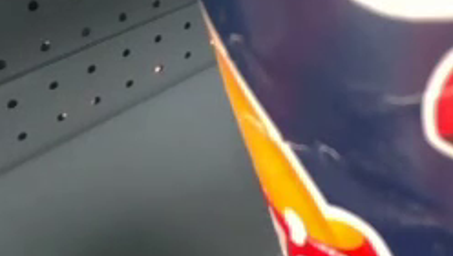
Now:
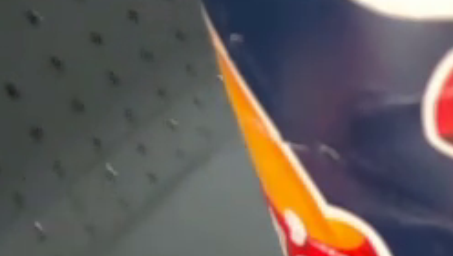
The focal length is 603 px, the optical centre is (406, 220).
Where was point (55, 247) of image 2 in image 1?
[22, 123]
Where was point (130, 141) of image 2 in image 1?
[114, 45]
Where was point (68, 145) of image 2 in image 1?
[57, 30]
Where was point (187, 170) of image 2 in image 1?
[160, 90]
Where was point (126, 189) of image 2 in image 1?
[100, 89]
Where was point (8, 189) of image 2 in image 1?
out of view
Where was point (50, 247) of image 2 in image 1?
[16, 122]
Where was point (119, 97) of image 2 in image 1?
[114, 0]
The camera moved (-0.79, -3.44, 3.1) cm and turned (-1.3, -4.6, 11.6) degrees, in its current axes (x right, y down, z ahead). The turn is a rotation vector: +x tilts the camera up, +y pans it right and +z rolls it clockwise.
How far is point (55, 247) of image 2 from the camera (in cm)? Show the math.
Match in image 1: (22, 123)
Lens distortion: too large to triangulate
Depth by eye ≈ 31.8 cm
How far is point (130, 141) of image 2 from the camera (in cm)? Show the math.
Match in image 1: (114, 45)
Lens distortion: small
Without the rotation = (114, 45) rotated by (1.3, 4.6, -11.6) degrees = (141, 93)
Shift in y = 93 − 141 = -48 px
Pixels from centre = 93 − 220 = -127 px
Depth = (focal length × move down − pixels from centre × move ahead) / shift = (603 × (-3.44) − (-127) × 3.1) / (-48) = (-2074.32 − (-393.7)) / (-48) = -1680.62 / (-48) = 35.0 cm
